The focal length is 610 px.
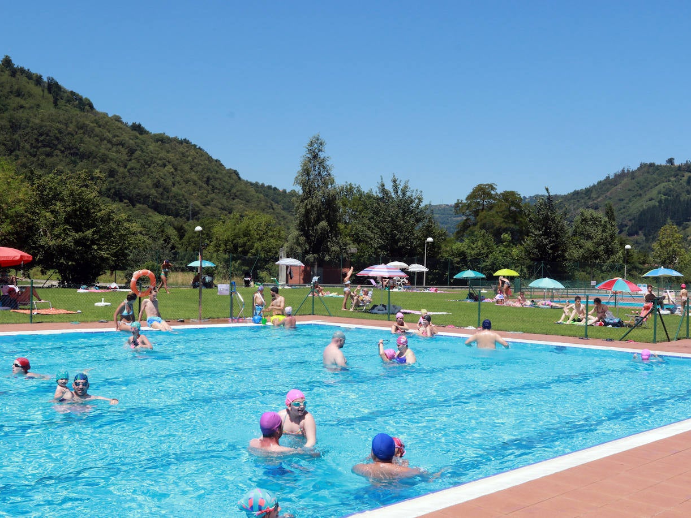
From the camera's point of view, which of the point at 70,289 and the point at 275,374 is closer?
the point at 275,374

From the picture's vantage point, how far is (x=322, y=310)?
24803 millimetres

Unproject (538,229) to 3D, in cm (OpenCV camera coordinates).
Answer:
(1636, -247, 5213)

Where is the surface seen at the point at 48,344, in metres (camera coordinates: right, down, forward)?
(-7.09, 2.04, 14.56)

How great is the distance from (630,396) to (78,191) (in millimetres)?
32444

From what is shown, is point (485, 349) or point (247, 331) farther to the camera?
point (247, 331)

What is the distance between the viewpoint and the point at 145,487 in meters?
6.09

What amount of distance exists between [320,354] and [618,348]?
7.32 m

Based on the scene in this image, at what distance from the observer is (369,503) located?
5.67 metres

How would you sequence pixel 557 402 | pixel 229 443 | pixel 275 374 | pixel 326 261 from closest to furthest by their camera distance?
pixel 229 443 → pixel 557 402 → pixel 275 374 → pixel 326 261

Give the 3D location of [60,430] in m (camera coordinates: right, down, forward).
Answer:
(-3.73, 2.25, 7.97)

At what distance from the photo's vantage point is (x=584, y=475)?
17.5 ft

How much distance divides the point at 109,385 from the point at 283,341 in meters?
6.38

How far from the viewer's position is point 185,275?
131 feet

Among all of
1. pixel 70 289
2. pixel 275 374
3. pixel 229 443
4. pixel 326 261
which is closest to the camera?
pixel 229 443

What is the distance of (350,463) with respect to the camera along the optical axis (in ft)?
22.4

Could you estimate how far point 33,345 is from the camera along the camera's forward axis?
14330 mm

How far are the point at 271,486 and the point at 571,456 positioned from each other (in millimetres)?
3007

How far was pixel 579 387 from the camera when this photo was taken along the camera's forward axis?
11.4 metres

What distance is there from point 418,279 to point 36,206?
28.1m

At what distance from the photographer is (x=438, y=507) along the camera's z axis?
453 cm

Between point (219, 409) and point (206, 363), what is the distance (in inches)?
149

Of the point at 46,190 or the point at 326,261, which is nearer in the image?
the point at 46,190
